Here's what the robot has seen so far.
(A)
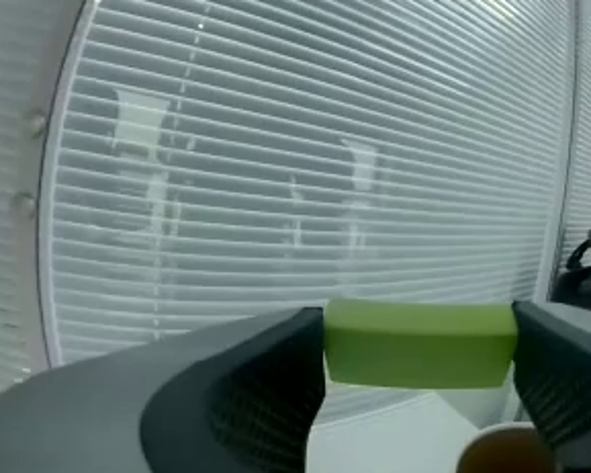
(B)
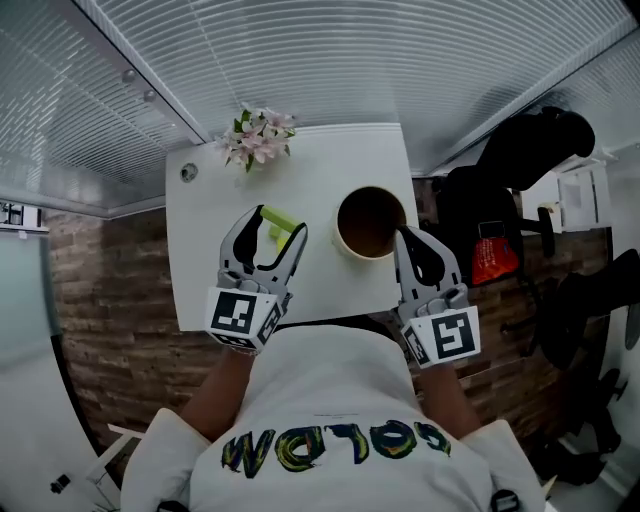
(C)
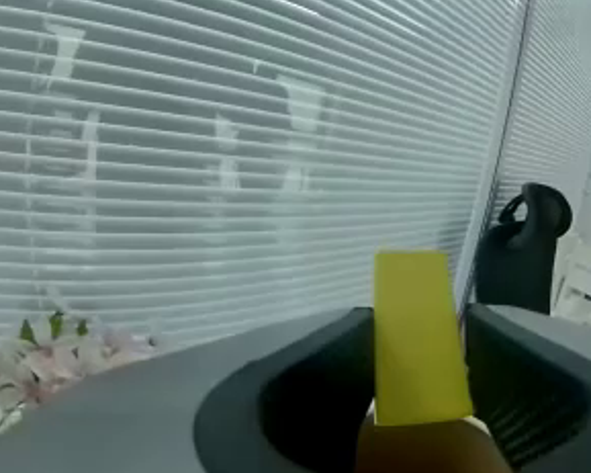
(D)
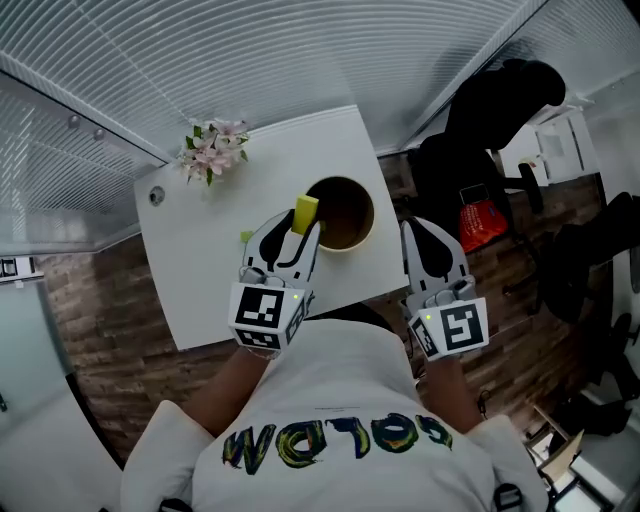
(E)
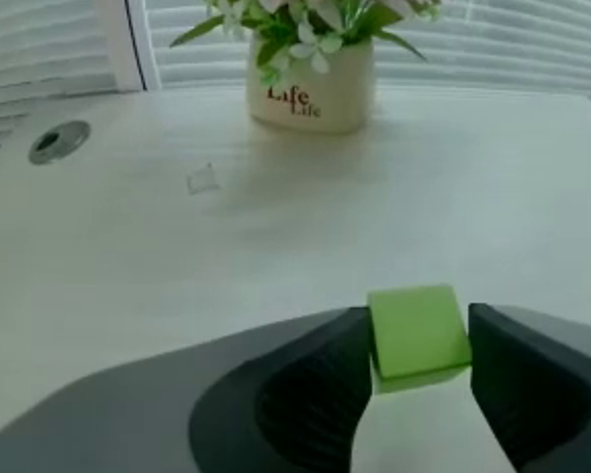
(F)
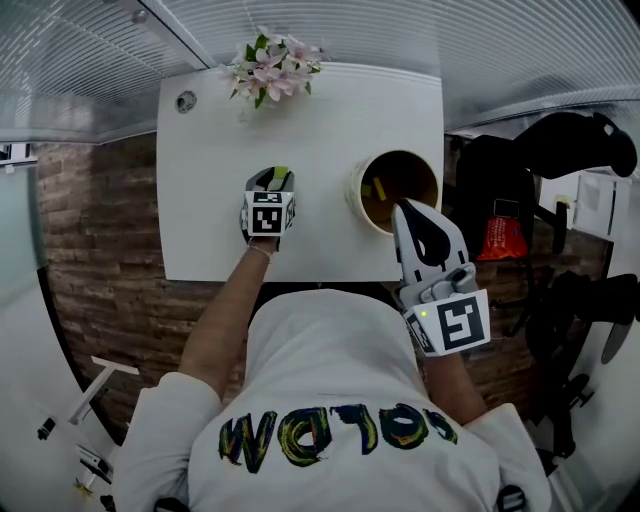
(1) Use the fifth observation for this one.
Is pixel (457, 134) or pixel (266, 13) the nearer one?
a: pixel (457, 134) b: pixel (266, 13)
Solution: b
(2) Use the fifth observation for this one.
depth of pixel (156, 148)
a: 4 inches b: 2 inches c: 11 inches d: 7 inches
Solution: c
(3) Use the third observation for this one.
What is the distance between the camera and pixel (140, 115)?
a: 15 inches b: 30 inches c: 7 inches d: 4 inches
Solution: a
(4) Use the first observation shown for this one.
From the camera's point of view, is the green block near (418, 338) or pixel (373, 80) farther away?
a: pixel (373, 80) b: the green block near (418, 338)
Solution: a
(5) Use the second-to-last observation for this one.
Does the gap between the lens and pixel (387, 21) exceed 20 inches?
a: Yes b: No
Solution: b
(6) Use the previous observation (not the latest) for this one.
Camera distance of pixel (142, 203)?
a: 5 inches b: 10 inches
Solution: b
